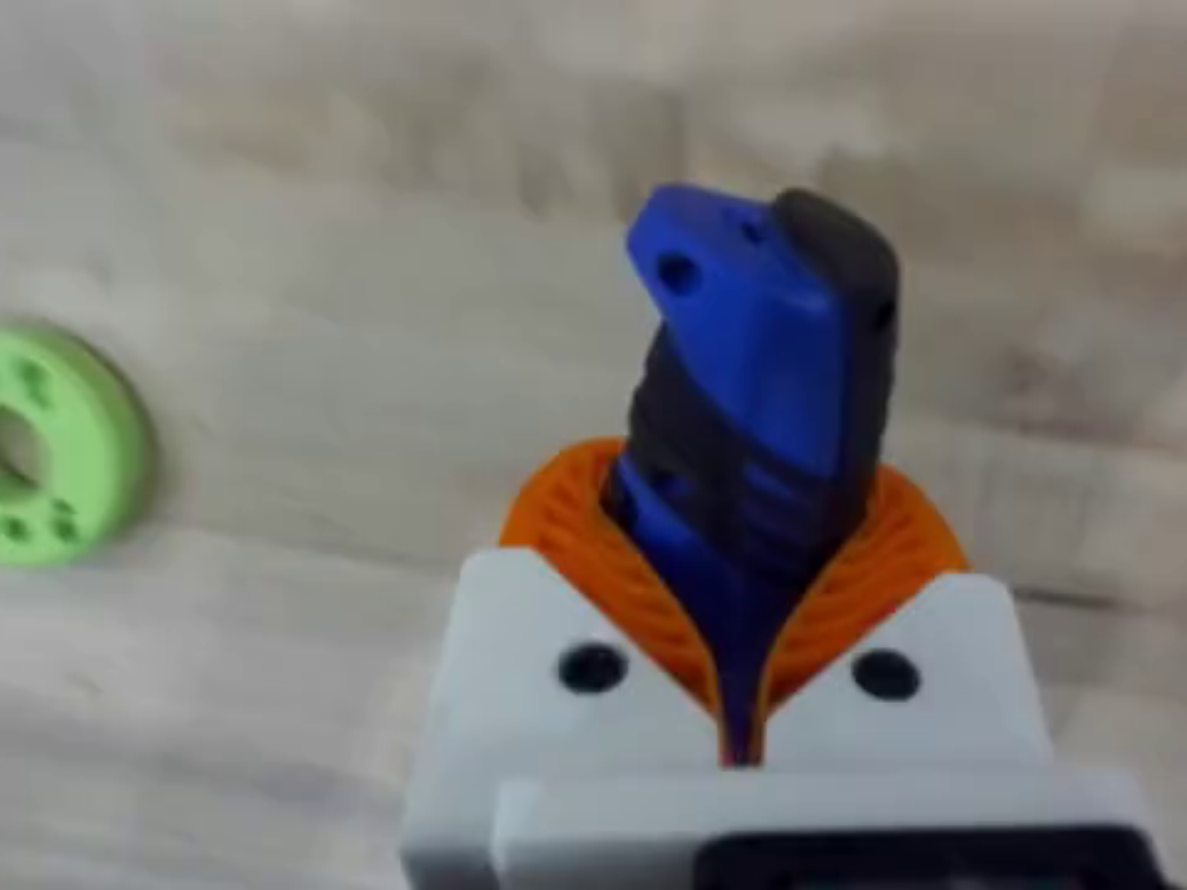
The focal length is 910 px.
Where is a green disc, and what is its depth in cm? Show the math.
Location: (13, 391)
Endpoints: (28, 327), (28, 562)
Apparent span = 562 − 327 = 235 px
Actual span ≈ 8.8 cm
Depth = focal length × actual span ÷ apparent span = 910 × 8.8 ÷ 235 = 34.1 cm
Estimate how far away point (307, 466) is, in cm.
34.1
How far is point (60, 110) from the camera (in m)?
0.310
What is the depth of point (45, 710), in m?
0.376
